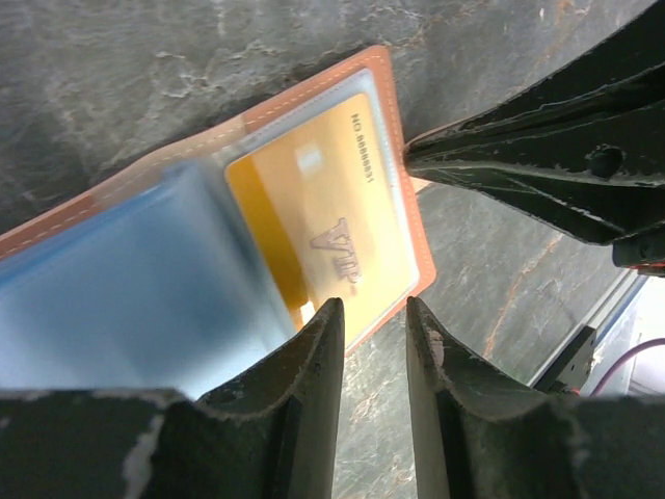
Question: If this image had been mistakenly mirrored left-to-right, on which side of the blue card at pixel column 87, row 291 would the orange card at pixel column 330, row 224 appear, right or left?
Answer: Left.

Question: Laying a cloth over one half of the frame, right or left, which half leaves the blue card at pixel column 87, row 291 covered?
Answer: Left.

